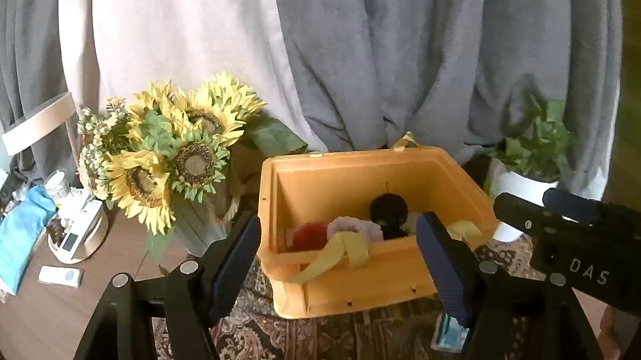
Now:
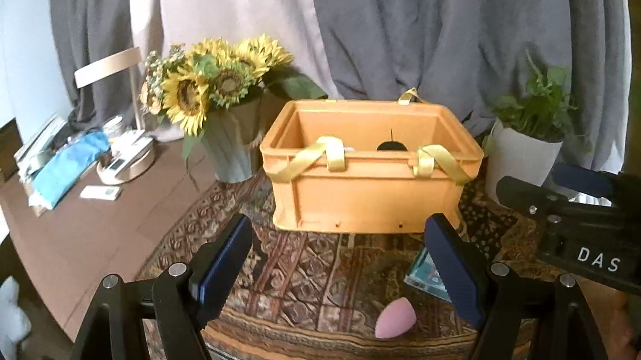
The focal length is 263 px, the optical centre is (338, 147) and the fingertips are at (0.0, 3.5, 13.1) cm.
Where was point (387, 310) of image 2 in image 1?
out of view
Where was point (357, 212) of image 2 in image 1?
[370, 288]
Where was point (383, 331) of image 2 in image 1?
out of view
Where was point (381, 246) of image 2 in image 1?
[398, 315]
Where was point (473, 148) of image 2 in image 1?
[487, 206]
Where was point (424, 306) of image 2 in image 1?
out of view
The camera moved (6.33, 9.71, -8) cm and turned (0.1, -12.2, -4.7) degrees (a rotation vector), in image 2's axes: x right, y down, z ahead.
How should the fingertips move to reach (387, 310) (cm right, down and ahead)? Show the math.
Match in image 1: out of view, so can't triangulate
Depth by eye ≈ 24.1 cm
Right of the camera ≈ 5.3 cm
Down from the camera ≈ 17.7 cm
Offset = (right, down, depth) − fingertips = (5.3, 17.7, 24.1) − (0.0, 3.5, 13.1) = (5.3, 14.2, 11.0) cm
Is that point where the fingertips would close? no
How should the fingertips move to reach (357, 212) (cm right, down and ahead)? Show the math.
Match in image 1: (370, 288)
Lens distortion: too large to triangulate
Depth by eye ≈ 37.3 cm
Right of the camera ≈ 2.8 cm
Down from the camera ≈ 9.5 cm
Offset = (right, down, depth) − fingertips = (2.8, 9.5, 37.3) − (0.0, 3.5, 13.1) = (2.8, 6.0, 24.2) cm
Is that point where the fingertips would close? no
